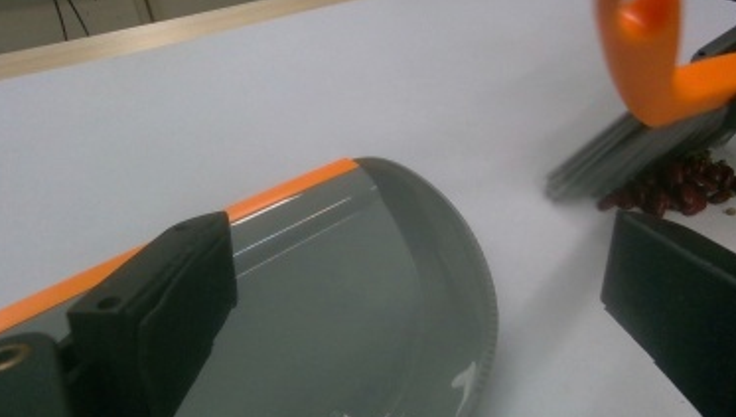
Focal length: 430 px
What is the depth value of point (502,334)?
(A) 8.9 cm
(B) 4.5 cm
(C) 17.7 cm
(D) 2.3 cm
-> C
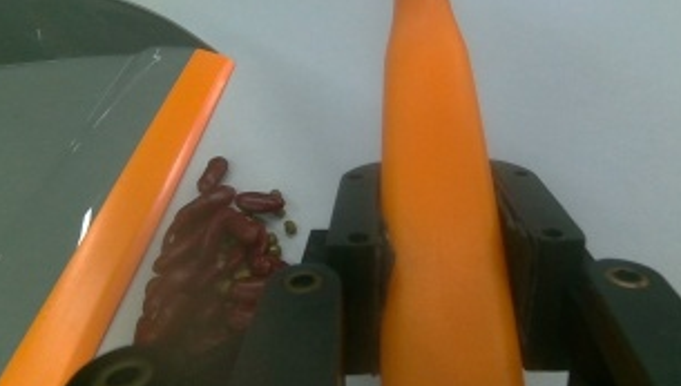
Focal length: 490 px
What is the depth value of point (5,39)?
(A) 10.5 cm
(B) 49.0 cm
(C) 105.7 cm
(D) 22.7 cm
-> D
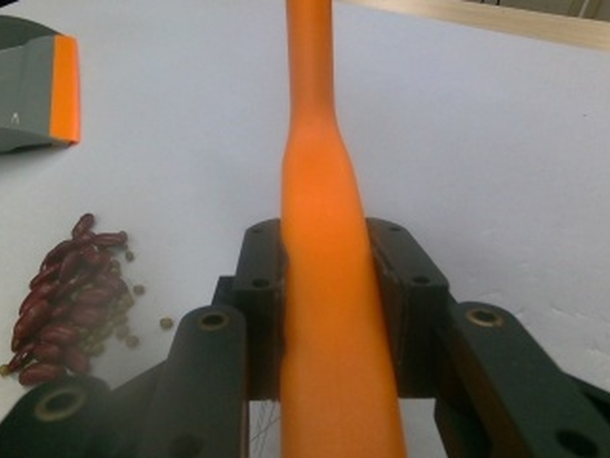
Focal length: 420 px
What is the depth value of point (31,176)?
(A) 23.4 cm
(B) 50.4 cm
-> A
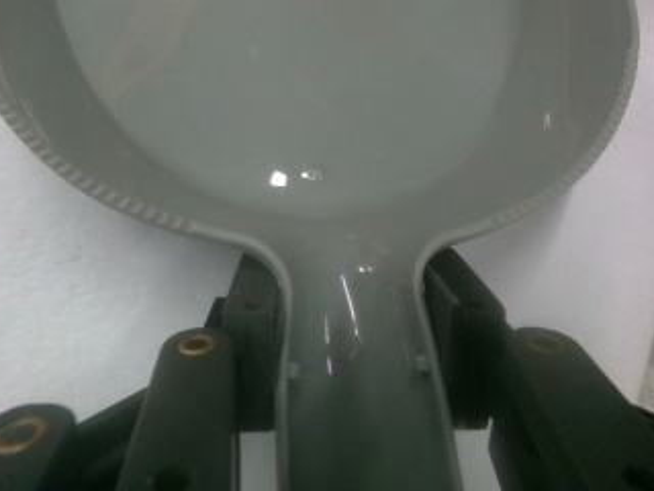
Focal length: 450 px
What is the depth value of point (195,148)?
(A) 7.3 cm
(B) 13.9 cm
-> B
